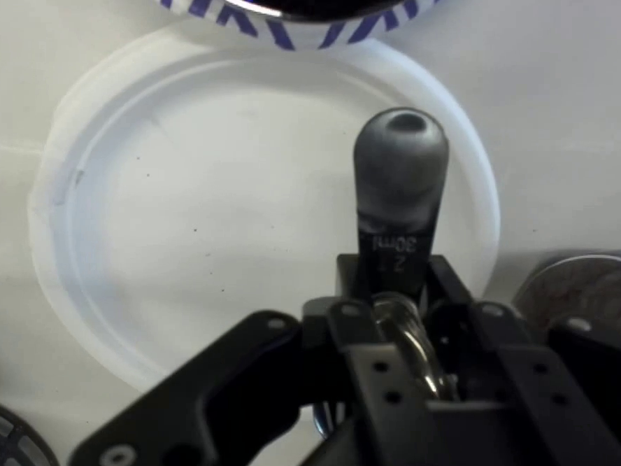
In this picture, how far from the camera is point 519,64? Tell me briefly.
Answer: Point 519,64 has a depth from the camera of 22.7 cm.
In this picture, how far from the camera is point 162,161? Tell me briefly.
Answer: Point 162,161 has a depth from the camera of 24.0 cm.
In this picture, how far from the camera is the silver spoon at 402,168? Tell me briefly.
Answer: The silver spoon at 402,168 has a depth from the camera of 14.8 cm.
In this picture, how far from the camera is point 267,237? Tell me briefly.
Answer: Point 267,237 has a depth from the camera of 26.2 cm.
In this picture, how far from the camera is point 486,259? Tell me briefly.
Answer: Point 486,259 has a depth from the camera of 25.1 cm.
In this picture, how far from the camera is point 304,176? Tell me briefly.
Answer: Point 304,176 has a depth from the camera of 24.6 cm.
